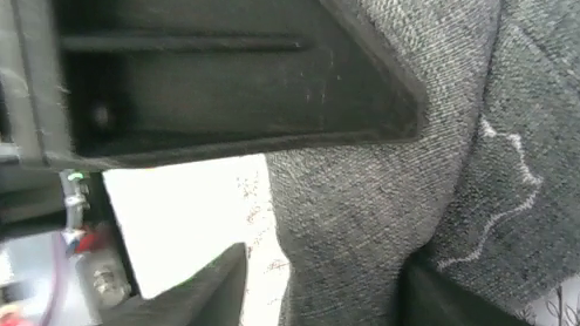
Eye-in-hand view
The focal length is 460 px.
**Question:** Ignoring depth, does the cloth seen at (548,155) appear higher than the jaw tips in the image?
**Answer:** yes

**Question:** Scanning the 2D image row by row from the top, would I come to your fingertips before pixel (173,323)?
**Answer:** yes

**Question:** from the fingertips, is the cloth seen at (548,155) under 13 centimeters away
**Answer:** yes

